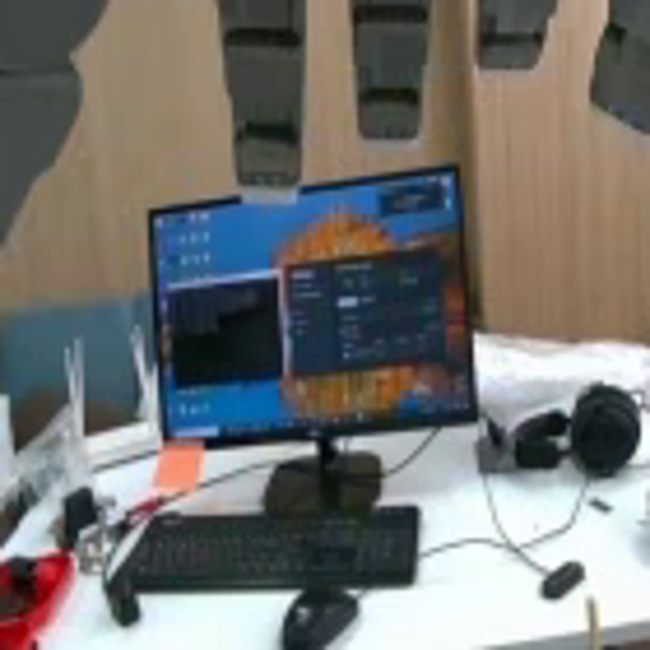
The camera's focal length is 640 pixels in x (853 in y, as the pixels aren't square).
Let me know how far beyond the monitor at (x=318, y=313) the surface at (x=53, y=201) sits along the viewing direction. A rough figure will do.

~162 centimeters

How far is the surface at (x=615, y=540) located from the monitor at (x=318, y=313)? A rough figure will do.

~52 centimeters

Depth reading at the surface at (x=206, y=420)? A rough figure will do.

~112 centimeters

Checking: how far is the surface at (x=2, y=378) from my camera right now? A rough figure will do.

~264 centimeters

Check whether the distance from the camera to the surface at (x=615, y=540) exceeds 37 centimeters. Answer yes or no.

yes

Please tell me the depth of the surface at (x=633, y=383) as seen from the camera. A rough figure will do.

~114 centimeters

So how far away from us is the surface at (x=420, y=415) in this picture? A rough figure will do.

~106 centimeters

